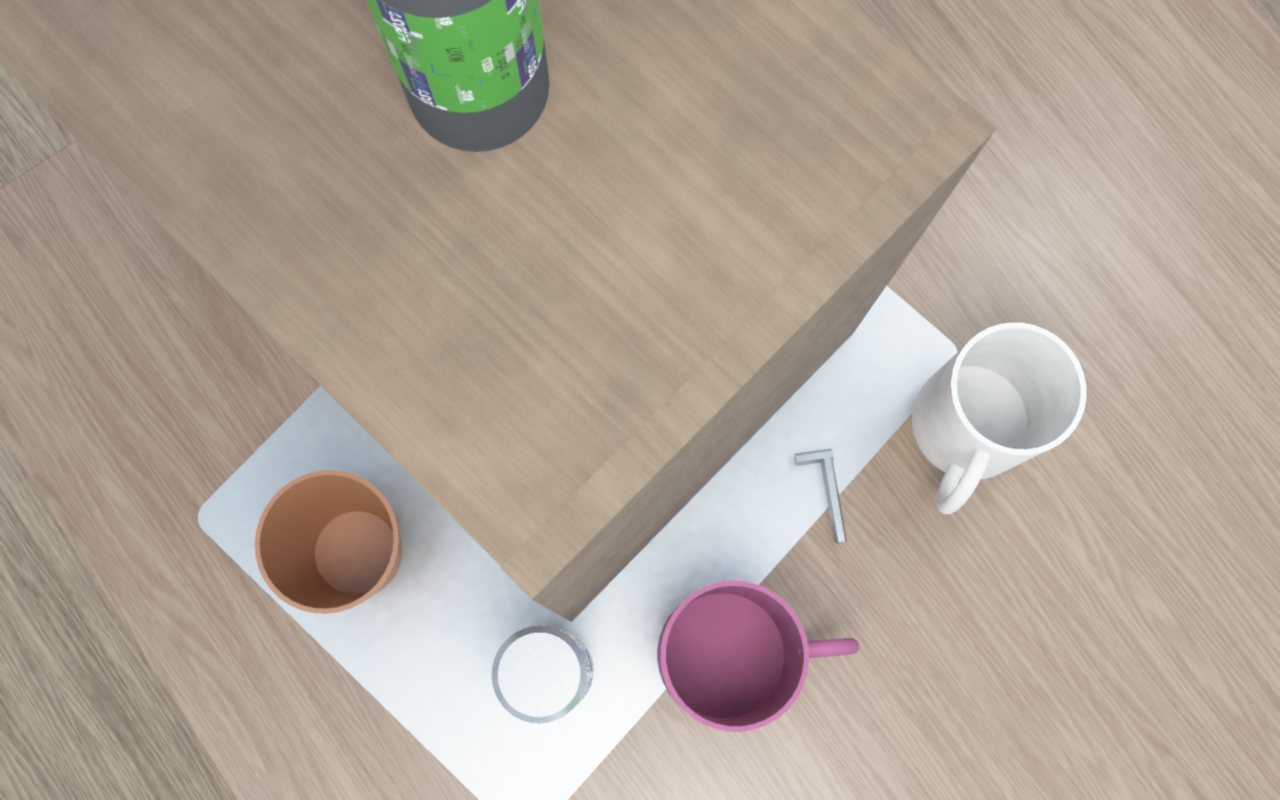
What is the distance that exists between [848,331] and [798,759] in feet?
0.907

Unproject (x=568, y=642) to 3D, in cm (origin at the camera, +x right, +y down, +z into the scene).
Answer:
(-3.9, 13.4, 71.3)

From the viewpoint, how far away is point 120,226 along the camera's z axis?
897mm

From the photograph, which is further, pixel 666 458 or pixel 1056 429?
pixel 1056 429

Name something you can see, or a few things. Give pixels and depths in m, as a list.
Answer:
- cup [327,542]: 0.851 m
- mug [1001,402]: 0.873 m

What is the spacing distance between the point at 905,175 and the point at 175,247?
561mm

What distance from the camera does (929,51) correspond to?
3.043ft

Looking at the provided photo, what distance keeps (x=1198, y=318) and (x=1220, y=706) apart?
260 millimetres

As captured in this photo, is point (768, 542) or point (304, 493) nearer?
point (304, 493)

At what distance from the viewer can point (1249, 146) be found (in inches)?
36.04

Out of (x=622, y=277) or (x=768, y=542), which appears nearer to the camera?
(x=622, y=277)

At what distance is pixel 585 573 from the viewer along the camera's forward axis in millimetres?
617

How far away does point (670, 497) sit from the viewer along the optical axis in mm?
683

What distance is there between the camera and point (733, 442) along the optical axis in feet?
2.468

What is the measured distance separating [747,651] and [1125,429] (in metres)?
0.298

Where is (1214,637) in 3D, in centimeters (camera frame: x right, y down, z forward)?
(37.7, 15.6, 84.9)

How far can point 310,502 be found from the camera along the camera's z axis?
31.88 inches

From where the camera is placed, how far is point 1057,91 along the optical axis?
0.922 metres
